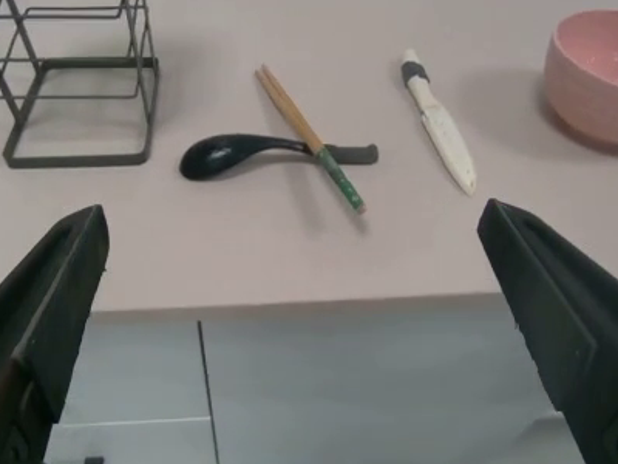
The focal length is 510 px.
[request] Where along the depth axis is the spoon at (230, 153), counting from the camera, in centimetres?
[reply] about 38.6 cm
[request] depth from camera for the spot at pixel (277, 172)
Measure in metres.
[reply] about 0.406 m
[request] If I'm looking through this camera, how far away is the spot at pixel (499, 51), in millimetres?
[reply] about 600 mm
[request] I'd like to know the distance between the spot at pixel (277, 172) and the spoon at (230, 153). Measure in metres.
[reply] about 0.042 m
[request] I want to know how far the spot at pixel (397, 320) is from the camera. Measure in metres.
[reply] about 0.382 m
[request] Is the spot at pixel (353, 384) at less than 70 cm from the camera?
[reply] yes
